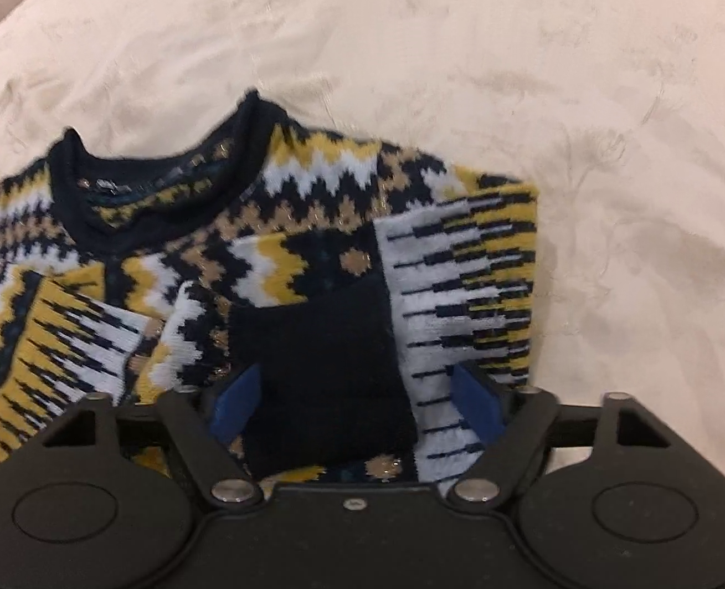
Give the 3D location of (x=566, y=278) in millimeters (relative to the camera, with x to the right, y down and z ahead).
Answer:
(89, -6, 166)

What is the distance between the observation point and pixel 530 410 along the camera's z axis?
84 mm

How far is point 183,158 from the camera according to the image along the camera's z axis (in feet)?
0.694

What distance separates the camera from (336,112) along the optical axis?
0.220 m

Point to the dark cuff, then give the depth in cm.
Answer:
(325, 354), 16.0 cm

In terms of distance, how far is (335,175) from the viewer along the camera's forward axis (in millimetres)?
189

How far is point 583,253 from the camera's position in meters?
0.171

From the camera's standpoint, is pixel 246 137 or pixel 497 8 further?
pixel 497 8

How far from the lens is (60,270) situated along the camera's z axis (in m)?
0.193

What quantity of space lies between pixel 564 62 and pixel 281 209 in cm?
22.6

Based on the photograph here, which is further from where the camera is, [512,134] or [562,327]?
[512,134]

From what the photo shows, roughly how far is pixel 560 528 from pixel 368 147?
0.605 ft

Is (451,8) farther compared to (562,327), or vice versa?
(451,8)

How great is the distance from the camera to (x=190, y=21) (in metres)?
0.296

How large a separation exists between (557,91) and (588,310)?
15.4 cm

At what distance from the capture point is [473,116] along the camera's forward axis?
0.214 meters

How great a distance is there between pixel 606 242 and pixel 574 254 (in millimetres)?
21

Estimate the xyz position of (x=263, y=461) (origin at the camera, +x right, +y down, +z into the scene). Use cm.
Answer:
(-3.7, 6.3, 14.4)
